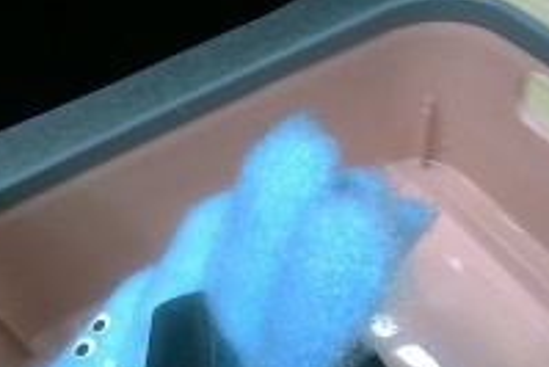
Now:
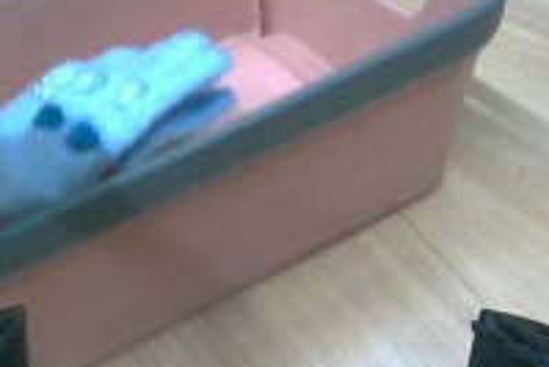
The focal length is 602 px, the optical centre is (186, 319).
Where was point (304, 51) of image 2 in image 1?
[476, 192]
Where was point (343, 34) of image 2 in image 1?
[545, 200]
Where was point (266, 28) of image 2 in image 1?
[429, 156]
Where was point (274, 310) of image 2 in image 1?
out of view
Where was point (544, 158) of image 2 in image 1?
out of view
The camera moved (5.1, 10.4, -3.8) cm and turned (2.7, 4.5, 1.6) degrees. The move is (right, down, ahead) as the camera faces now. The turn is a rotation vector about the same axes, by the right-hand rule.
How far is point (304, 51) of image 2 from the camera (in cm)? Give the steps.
Same point in image 1: (476, 192)
Lens distortion: small
With the camera's turn undone = (476, 192) rotated by (-2.7, -4.5, -1.6) degrees = (414, 218)
Shift in y = 218 − 51 = 167 px
Pixels from centre = 218 − 319 = -101 px
Depth = (focal length × move down − pixels from centre × move ahead) / shift = (602 × 10.4 − (-101) × (-3.8)) / 167 = (6260.8 − 383.8) / 167 = 5877 / 167 = 35.2 cm
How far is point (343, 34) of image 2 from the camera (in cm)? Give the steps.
Same point in image 1: (545, 200)
Lens distortion: small
With the camera's turn undone = (545, 200) rotated by (-2.7, -4.5, -1.6) degrees = (478, 225)
Shift in y = 225 − 34 = 191 px
Pixels from centre = 225 − 319 = -94 px
Depth = (focal length × move down − pixels from centre × move ahead) / shift = (602 × 10.4 − (-94) × (-3.8)) / 191 = (6260.8 − 357.2) / 191 = 5903.6 / 191 = 30.9 cm
